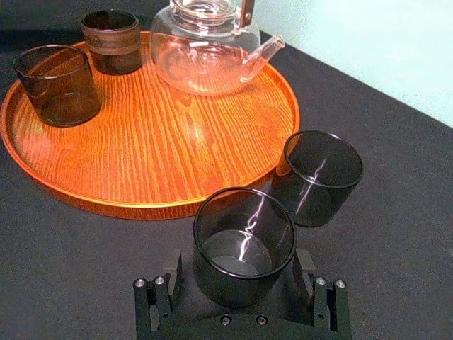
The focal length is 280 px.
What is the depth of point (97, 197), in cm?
24.2
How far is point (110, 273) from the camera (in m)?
0.203
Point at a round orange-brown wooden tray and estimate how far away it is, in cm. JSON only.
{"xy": [161, 146], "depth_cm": 29.2}
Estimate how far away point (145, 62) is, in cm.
40.2
